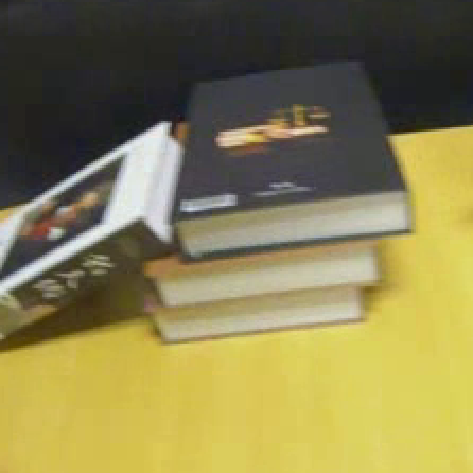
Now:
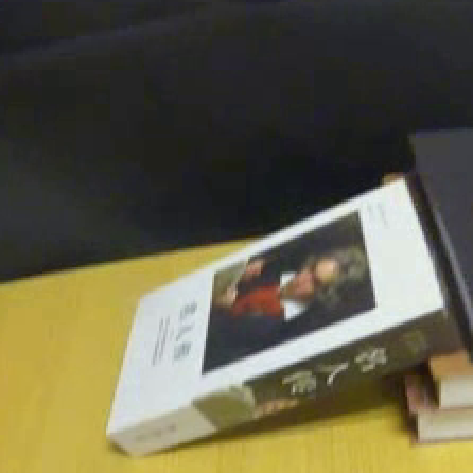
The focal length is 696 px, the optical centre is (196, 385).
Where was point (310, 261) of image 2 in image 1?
[82, 195]
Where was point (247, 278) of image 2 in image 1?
[41, 214]
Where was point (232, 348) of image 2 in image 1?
[11, 268]
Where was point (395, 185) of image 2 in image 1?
[161, 127]
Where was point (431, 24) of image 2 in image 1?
out of view
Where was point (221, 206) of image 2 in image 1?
[69, 163]
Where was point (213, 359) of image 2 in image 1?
out of view
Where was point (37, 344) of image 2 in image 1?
out of view
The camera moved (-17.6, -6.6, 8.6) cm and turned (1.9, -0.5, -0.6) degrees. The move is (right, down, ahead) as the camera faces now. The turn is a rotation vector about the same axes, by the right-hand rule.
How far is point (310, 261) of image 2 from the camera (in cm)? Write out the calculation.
In image 1: (82, 195)
Lens distortion: too large to triangulate
Estimated depth: about 50.5 cm
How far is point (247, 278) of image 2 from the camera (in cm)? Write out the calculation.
In image 1: (41, 214)
Lens distortion: too large to triangulate
Estimated depth: about 53.8 cm
